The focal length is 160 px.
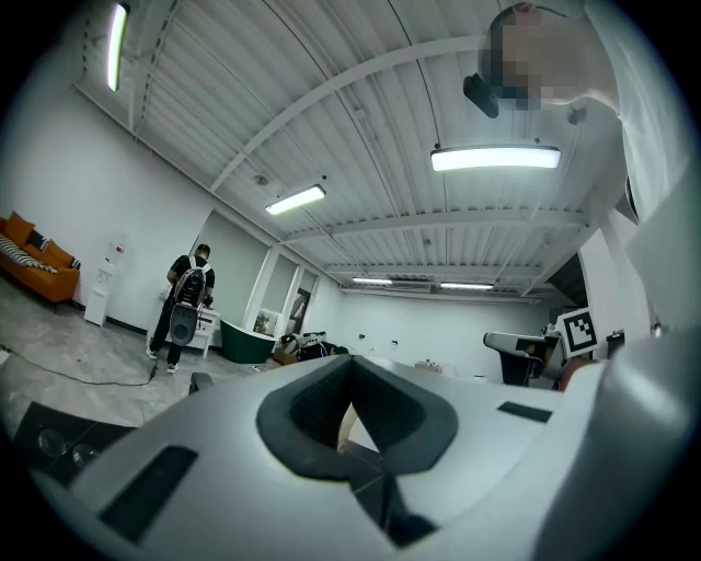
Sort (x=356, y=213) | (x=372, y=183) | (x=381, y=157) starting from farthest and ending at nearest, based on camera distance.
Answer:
(x=356, y=213), (x=372, y=183), (x=381, y=157)

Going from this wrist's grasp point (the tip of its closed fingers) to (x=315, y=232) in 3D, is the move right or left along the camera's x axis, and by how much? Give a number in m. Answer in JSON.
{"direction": "left", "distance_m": 0.714}

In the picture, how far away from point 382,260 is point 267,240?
2812 mm

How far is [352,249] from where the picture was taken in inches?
149.53

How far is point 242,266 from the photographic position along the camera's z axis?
127.47 inches

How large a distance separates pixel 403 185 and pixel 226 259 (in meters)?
3.467

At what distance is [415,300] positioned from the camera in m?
4.435

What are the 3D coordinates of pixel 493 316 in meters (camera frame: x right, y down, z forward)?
(3.704, 0.991, 3.468)

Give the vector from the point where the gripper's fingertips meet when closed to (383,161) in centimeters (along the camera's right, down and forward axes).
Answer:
(36.0, -136.2, 150.3)

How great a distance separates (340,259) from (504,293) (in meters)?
4.583

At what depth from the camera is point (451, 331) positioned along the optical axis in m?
3.831

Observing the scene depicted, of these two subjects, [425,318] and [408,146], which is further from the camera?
[425,318]

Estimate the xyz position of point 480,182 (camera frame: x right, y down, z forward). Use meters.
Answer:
(1.488, -1.105, 1.459)

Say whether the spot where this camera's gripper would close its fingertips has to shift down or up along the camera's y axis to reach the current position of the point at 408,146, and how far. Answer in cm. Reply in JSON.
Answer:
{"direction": "up", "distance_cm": 139.1}

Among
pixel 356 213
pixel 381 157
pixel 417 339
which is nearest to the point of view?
pixel 381 157

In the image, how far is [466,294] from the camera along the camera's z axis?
12.769 ft

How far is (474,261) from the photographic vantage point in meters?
2.958

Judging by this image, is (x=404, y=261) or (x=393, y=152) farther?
(x=404, y=261)

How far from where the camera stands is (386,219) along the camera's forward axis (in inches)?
98.13

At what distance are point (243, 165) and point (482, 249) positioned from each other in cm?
419.1

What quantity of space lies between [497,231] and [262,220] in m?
4.370

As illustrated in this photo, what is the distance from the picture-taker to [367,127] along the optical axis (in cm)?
127.1

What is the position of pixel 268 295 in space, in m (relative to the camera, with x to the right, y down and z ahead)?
(-2.038, 0.427, 3.847)

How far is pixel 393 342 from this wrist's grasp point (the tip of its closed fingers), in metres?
4.721

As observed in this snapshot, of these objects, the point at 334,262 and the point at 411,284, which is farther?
the point at 334,262

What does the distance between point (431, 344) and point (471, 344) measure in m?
1.065

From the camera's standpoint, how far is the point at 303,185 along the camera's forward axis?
219.4cm
